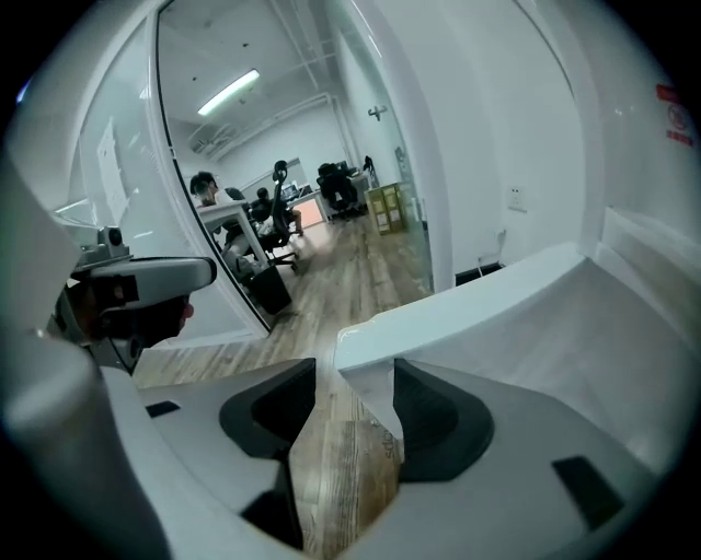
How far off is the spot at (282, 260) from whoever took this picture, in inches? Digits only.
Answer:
65.6
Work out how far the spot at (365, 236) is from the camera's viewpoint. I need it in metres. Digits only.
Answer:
1.819
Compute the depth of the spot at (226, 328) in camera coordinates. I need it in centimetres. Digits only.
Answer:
86.9
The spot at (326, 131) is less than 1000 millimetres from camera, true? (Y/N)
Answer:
N.
